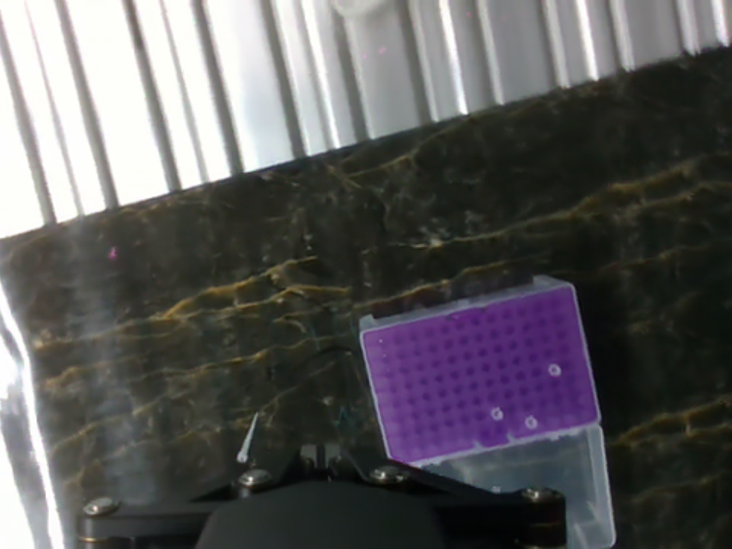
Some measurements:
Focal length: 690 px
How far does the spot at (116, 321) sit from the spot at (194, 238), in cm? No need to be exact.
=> 7cm
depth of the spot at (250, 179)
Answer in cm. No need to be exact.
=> 42cm
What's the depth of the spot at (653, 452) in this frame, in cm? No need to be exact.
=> 45cm
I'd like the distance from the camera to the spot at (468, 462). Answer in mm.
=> 444mm
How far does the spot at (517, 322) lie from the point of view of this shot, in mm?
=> 390mm
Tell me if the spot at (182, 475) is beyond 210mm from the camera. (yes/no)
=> yes
